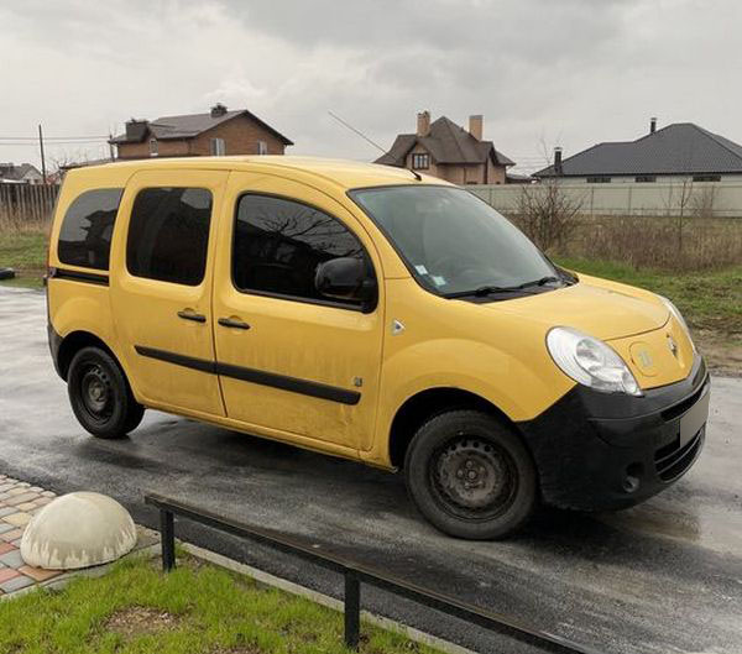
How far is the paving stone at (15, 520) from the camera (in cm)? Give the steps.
Endpoints: (0, 518), (28, 520)
Real size: about 16.1 cm
Apparent size = sqrt((28 - 0)^2 + (520 - 518)^2) = 28 px
Focal length: about 750 px
Depth = focal length * real size / apparent size = 750 * 16.1 / 28 = 431.3 cm
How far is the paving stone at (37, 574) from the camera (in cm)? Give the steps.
Endpoints: (19, 568), (58, 575)
Real size: about 18.6 cm
Apparent size = sqrt((58 - 19)^2 + (575 - 568)^2) = 40 px
Depth = focal length * real size / apparent size = 750 * 18.6 / 40 = 348.8 cm
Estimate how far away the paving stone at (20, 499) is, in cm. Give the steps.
Endpoints: (0, 500), (40, 497)
Real size: about 23.7 cm
Apparent size = sqrt((40 - 0)^2 + (500 - 497)^2) = 40 px
Depth = focal length * real size / apparent size = 750 * 23.7 / 40 = 444.4 cm
